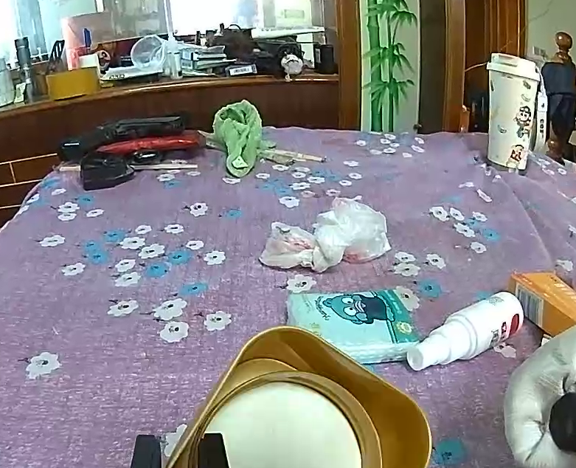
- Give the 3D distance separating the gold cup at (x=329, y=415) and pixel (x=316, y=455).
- 0.5 inches
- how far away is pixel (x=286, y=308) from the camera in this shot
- 12.1 inches
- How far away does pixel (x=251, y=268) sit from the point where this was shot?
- 13.7 inches
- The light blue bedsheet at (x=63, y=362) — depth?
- light blue bedsheet not visible
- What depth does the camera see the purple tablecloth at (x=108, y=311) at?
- 11.7 inches
